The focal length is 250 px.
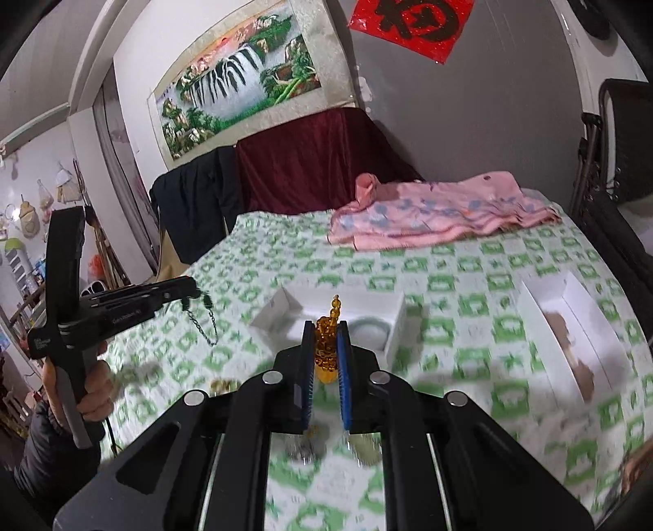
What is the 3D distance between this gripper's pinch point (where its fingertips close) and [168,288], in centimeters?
16.5

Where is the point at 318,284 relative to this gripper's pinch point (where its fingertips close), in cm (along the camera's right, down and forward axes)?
(-1.2, -0.8, 30.6)

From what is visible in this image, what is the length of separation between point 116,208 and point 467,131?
9.977 ft

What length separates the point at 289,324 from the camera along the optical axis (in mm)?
362

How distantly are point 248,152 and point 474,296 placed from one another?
757 millimetres

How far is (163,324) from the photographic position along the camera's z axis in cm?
44.5

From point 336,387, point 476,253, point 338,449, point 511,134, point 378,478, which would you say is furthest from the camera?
point 511,134

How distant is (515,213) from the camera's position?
0.405 metres

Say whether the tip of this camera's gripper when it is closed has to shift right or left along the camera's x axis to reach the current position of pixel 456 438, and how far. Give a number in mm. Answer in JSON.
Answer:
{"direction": "right", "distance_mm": 32}

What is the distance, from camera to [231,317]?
0.413 metres

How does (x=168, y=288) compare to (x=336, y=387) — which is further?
(x=336, y=387)

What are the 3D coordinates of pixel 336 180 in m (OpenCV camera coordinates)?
(0.034, -0.237, 0.656)

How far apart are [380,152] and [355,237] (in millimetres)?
384

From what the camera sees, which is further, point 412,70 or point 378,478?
point 412,70

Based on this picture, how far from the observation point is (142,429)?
0.743ft

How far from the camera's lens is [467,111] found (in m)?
0.562

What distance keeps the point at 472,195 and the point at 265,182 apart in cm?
63.4

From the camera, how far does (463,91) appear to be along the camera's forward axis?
530mm

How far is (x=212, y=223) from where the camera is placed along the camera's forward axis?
1022 millimetres

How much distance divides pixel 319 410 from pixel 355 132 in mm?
635

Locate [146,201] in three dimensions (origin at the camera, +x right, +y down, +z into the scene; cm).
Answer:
(-183.8, -67.6, 205.3)

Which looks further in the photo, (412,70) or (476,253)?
(412,70)

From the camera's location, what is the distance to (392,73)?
59.2cm

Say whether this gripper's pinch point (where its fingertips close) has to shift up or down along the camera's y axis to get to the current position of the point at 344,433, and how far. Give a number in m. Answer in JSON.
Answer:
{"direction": "down", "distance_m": 0.125}

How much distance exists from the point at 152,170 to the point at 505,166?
192.7 cm

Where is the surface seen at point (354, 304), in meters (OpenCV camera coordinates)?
(0.041, 0.050, 0.333)

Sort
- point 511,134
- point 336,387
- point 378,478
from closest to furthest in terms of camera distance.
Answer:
point 378,478
point 336,387
point 511,134
